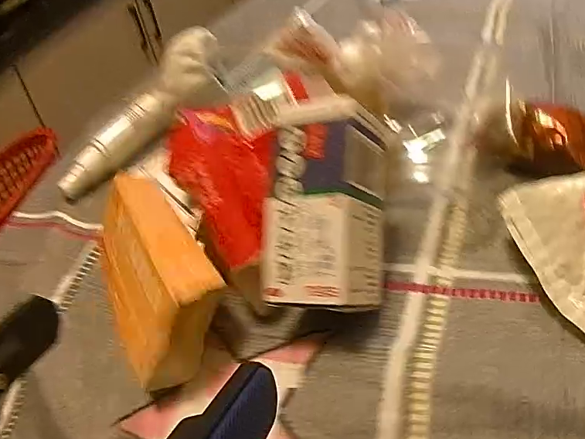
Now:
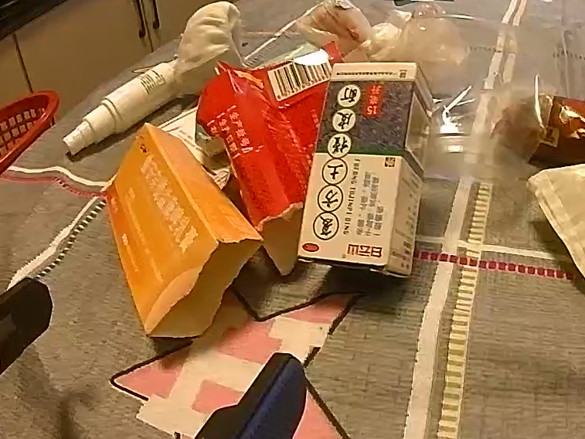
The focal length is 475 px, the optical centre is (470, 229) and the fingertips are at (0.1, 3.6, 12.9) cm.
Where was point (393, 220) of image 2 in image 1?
[347, 259]
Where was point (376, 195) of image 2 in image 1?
[327, 236]
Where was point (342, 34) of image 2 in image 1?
[309, 57]
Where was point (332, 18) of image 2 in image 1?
[298, 42]
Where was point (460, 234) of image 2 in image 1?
[431, 260]
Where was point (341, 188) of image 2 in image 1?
[294, 232]
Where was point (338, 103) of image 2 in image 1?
[283, 147]
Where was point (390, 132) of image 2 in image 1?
[334, 173]
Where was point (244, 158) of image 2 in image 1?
[211, 206]
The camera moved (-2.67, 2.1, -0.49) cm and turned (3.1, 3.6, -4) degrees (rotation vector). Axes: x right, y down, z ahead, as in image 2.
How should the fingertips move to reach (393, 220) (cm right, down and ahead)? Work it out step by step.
Same point in image 1: (347, 259)
Lens distortion: small
With the camera's turn undone = (347, 259) rotated by (-3.1, -3.6, 4) degrees = (311, 276)
Disparity in x = 311 − 393 = -82 px
Pixels from centre = 311 − 470 = -159 px
Depth = (focal length × move right − pixels from centre × move ahead) ÷ disparity = (475 × (-2.67) − (-159) × (-0.49)) ÷ (-82) = (-1268.25 − 77.91) ÷ (-82) = -1346.16 ÷ (-82) = 16.4 cm
Right of the camera = (x − centre x) × depth ÷ focal length = (393 − 470) × 16.4 ÷ 475 = -2.7 cm
Down from the camera = (y − centre y) × depth ÷ focal length = (220 − 229) × 16.4 ÷ 475 = -0.3 cm
From the fingertips = (right, down, depth) − fingertips = (-2.7, -0.3, 16.4) − (0.1, 3.6, 12.9) = (-2.8, -3.9, 3.5) cm
Between the fingers? no
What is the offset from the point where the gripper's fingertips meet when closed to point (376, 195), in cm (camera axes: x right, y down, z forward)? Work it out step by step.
Same point in image 1: (327, 236)
Lens distortion: small
With the camera's turn undone = (327, 236) rotated by (-3.1, -3.6, 4) degrees = (292, 251)
Disparity in x = 292 − 376 = -84 px
Pixels from centre = 292 − 470 = -178 px
Depth = (focal length × move right − pixels from centre × move ahead) ÷ disparity = (475 × (-2.67) − (-178) × (-0.49)) ÷ (-84) = (-1268.25 − 87.22) ÷ (-84) = -1355.47 ÷ (-84) = 16.1 cm
Right of the camera = (x − centre x) × depth ÷ focal length = (376 − 470) × 16.1 ÷ 475 = -3.2 cm
Down from the camera = (y − centre y) × depth ÷ focal length = (195 − 229) × 16.1 ÷ 475 = -1.2 cm
From the fingertips = (right, down, depth) − fingertips = (-3.2, -1.2, 16.1) − (0.1, 3.6, 12.9) = (-3.3, -4.8, 3.2) cm
Between the fingers? no
